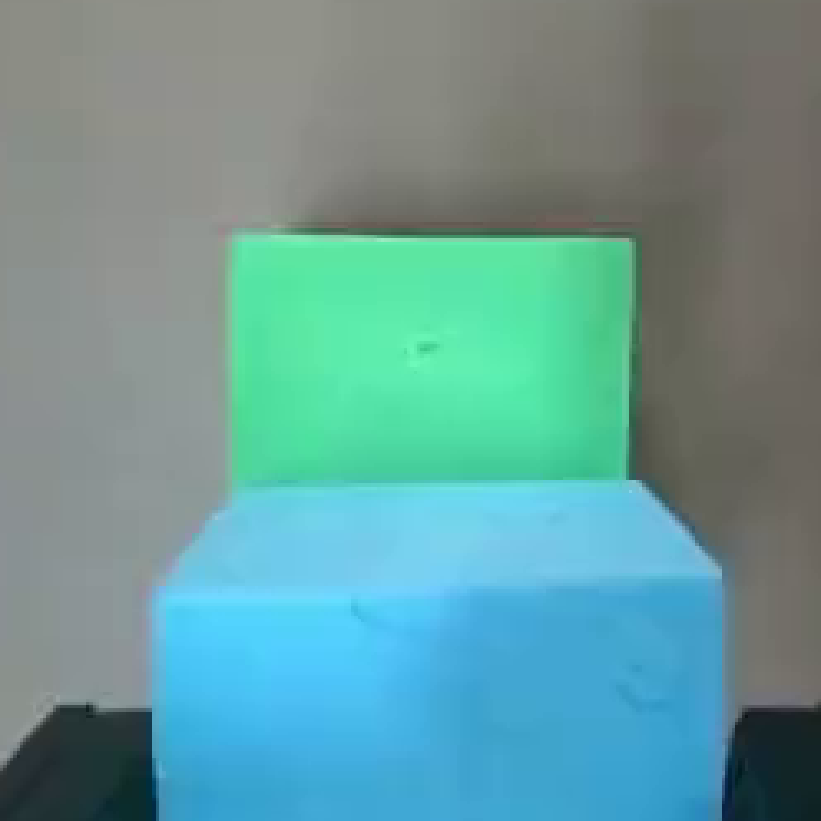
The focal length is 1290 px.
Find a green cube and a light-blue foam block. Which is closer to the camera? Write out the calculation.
Green cube: at (422, 355), depth ≈ 19.6 cm
Light-blue foam block: at (438, 700), depth ≈ 13.2 cm
Compare the depths: 13.2 < 19.6
Answer: light-blue foam block
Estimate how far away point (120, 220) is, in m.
0.249
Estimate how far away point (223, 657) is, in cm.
13.1
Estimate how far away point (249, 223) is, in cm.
24.9
